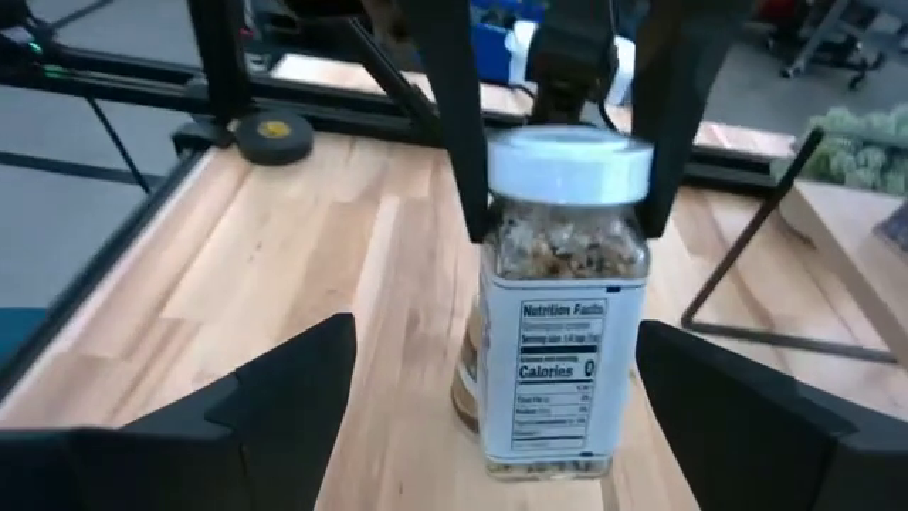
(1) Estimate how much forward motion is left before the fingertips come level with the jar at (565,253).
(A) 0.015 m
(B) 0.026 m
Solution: (A)
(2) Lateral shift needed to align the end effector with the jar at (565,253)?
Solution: 0.017 m to the right
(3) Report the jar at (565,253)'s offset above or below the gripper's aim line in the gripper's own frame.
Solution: 0.015 m up
